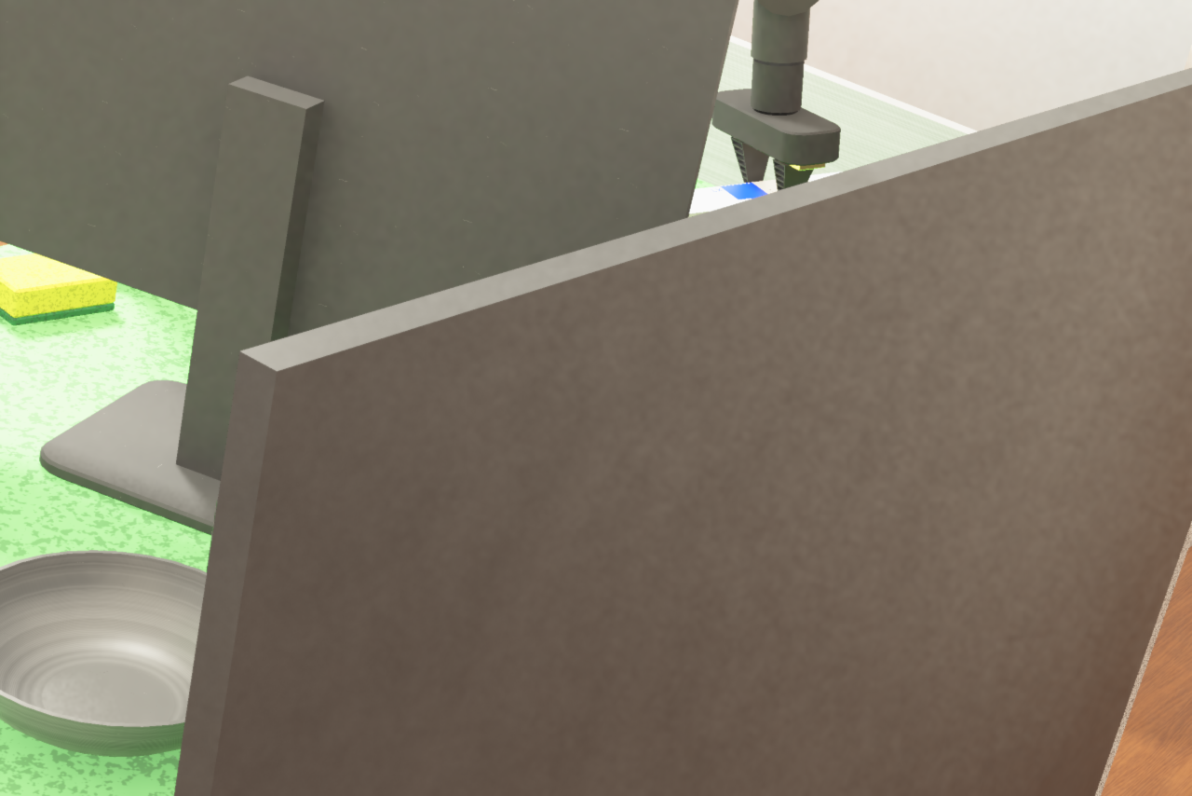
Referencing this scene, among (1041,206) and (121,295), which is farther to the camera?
(121,295)

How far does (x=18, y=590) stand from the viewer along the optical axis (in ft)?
4.220

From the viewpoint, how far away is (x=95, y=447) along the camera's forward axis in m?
1.509

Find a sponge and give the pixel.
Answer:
(50, 290)

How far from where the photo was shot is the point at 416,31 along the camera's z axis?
137.3 centimetres

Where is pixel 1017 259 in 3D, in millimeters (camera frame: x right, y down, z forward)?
(272, -89, 1447)

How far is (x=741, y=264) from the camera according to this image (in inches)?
44.75

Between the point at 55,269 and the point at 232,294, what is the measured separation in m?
0.316

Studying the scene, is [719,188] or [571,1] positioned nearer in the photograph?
[571,1]

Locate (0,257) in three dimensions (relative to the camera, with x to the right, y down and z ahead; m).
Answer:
(-0.474, -0.111, 1.784)

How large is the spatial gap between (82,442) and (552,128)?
403mm

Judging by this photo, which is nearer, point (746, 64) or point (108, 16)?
point (108, 16)

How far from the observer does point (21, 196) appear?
1515 mm

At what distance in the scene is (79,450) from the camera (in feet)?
4.925

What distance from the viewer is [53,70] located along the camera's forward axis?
4.835 feet

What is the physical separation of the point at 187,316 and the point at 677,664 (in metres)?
0.643

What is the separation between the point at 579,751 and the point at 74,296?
2.228 ft

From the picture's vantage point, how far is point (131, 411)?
1568 millimetres
